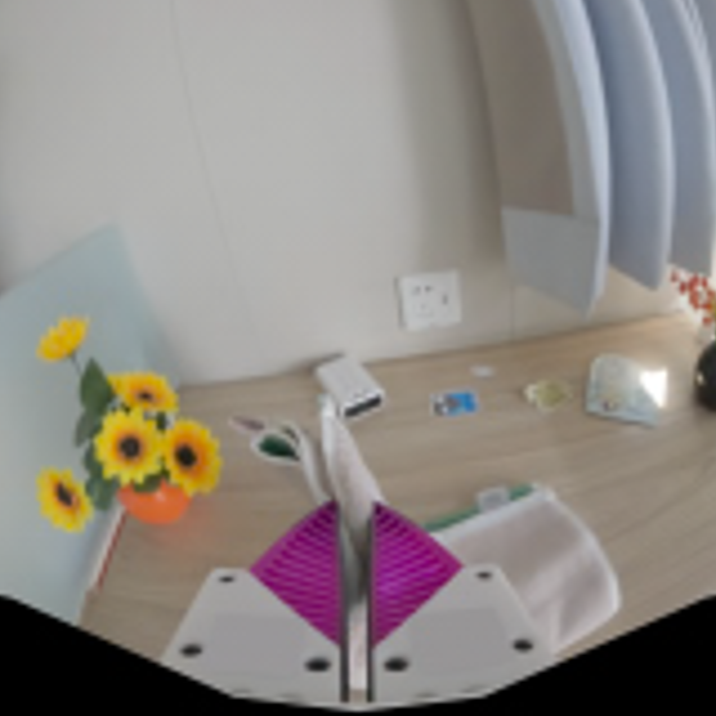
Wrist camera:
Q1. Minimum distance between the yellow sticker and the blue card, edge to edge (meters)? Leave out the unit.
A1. 0.072

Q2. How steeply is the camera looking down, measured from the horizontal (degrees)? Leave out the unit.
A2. 34

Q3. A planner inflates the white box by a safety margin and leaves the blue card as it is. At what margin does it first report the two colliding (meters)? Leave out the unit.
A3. 0.065

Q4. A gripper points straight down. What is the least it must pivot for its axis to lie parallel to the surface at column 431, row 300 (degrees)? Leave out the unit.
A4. 0

